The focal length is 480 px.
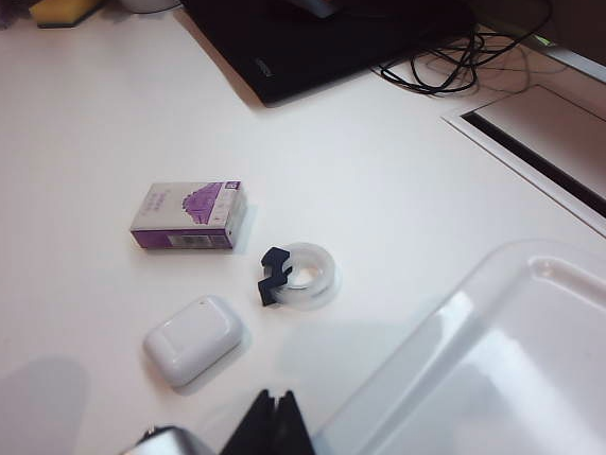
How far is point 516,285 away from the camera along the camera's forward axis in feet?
1.020

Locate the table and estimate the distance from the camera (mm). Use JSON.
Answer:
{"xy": [85, 184], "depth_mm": 465}

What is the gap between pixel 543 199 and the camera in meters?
0.359

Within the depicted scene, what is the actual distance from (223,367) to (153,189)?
0.165 m

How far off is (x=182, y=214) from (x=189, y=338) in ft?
0.350

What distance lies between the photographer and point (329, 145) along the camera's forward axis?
449 mm

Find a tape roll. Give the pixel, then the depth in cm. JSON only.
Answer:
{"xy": [301, 275], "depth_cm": 33.4}

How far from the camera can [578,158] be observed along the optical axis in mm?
386

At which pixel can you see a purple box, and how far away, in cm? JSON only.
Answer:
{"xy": [187, 215], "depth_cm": 36.5}

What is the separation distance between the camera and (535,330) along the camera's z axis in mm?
287

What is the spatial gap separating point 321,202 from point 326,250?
0.180ft

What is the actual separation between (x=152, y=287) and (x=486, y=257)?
0.240 meters

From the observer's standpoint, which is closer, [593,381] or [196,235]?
[593,381]

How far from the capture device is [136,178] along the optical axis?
1.503 feet

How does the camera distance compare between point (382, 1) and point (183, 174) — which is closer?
point (183, 174)

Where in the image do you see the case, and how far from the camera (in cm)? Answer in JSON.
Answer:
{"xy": [192, 338], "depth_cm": 29.7}

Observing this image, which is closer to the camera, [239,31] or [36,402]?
[36,402]

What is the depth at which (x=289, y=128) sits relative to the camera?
0.480 metres

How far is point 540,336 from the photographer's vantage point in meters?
0.283

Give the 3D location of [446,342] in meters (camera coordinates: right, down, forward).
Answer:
(0.087, 0.070, 0.291)

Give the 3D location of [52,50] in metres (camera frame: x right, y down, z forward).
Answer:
(-0.361, -0.256, 0.714)
